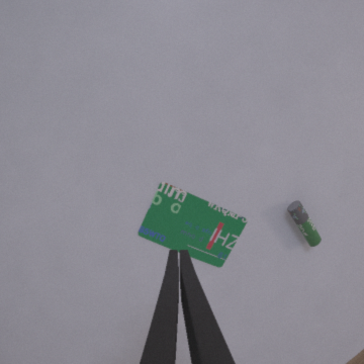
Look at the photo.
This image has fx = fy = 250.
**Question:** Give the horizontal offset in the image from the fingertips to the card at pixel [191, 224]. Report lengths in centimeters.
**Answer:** Right 1.4 centimeters

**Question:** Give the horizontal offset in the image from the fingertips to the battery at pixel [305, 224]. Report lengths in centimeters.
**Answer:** Right 11.9 centimeters

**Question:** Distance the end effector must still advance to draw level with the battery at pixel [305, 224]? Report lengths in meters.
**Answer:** ~0.073 meters

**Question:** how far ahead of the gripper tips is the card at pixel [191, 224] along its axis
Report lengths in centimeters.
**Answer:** ~8.6 centimeters

